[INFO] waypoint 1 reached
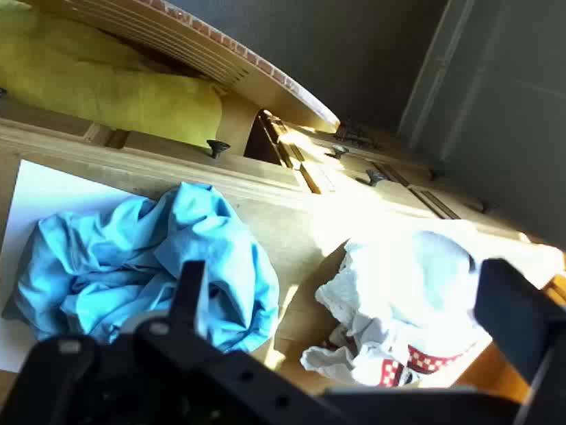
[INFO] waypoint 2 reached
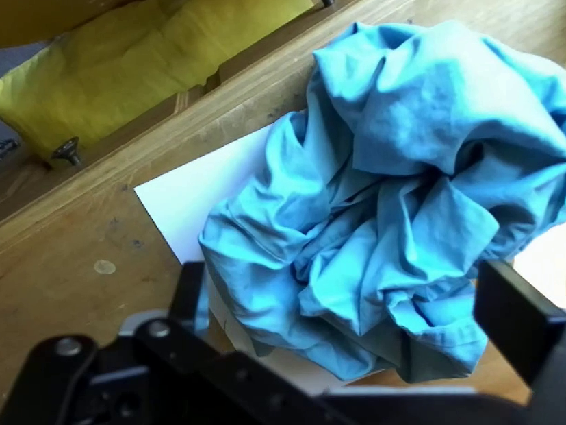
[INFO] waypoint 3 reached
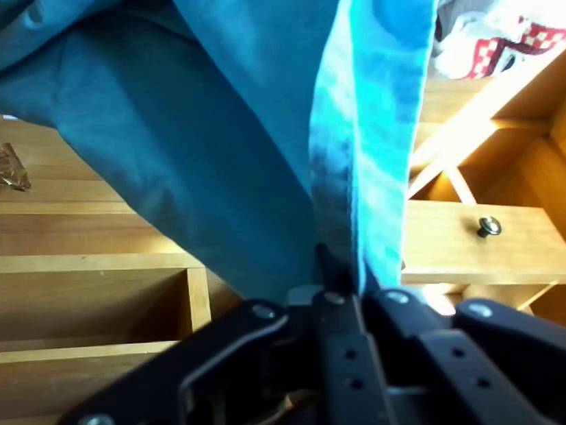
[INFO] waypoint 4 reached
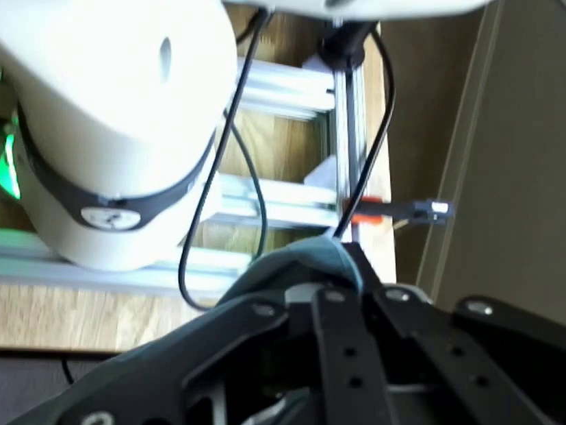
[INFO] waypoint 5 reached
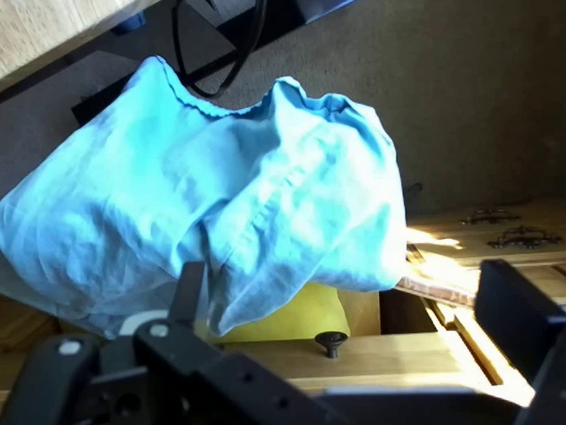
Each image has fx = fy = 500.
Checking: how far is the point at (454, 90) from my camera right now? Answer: roughly 1142 millimetres
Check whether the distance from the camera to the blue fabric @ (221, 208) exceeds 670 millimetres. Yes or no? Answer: no
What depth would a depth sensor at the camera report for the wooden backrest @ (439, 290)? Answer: roughly 614 millimetres
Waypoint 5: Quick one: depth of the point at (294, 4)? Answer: roughly 1038 millimetres
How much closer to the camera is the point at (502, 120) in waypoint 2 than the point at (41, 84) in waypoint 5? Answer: 856 millimetres
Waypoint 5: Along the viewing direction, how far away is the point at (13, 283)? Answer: roughly 356 millimetres
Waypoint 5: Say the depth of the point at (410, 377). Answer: roughly 433 millimetres
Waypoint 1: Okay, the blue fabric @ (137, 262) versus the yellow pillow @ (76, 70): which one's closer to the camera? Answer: the blue fabric
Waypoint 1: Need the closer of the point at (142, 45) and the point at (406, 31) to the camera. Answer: the point at (142, 45)
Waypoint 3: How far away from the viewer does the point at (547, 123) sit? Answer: roughly 658 millimetres
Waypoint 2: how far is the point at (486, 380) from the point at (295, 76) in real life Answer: roughly 379 millimetres
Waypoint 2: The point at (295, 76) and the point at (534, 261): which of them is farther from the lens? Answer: the point at (534, 261)
